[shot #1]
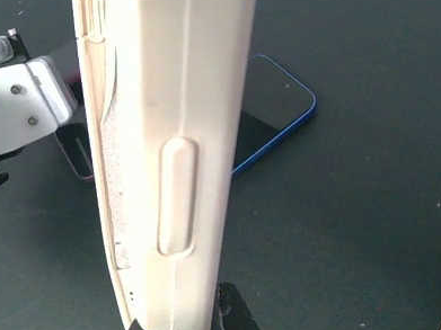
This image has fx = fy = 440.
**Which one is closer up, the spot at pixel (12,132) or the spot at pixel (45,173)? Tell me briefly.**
The spot at pixel (12,132) sits closer.

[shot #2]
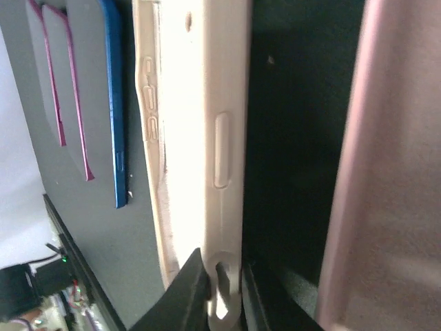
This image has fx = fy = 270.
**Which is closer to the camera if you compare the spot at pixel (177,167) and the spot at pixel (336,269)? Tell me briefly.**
Pretty sure it's the spot at pixel (336,269).

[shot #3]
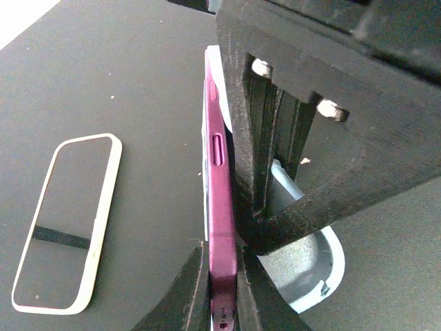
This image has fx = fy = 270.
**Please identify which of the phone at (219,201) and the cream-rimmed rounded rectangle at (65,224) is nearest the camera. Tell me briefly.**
The closer one is the phone.

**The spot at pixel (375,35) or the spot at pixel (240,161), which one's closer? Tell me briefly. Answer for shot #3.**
The spot at pixel (375,35), it seems.

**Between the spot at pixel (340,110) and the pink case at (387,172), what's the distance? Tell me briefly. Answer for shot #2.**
~0.7 inches

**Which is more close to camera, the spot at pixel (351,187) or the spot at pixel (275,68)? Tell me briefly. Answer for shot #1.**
The spot at pixel (351,187) sits closer.

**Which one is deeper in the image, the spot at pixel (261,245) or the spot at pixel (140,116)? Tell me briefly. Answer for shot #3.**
The spot at pixel (140,116) sits farther back.

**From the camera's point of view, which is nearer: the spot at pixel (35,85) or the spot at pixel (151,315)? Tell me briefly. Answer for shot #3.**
It looks like the spot at pixel (151,315) is nearer.

